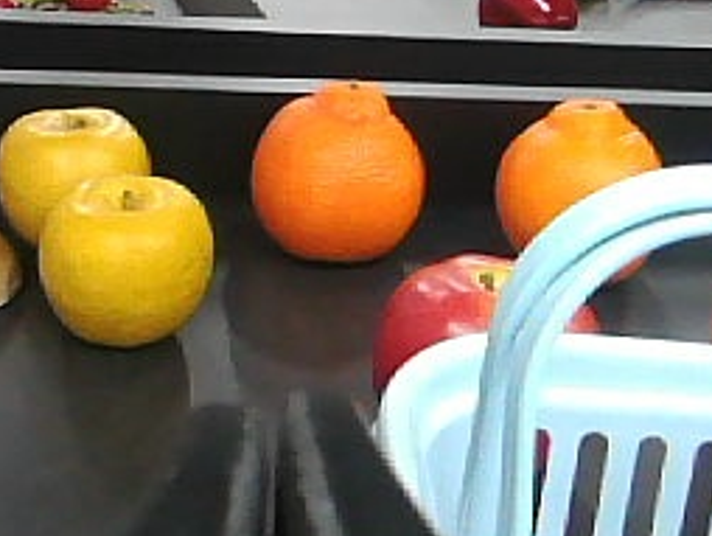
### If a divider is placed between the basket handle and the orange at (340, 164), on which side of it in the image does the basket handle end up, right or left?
Right

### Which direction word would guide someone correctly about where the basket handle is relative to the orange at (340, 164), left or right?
Right

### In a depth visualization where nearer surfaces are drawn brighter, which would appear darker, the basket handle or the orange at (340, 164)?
The orange

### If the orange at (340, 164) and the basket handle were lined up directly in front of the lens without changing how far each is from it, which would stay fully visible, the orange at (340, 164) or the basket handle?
The basket handle

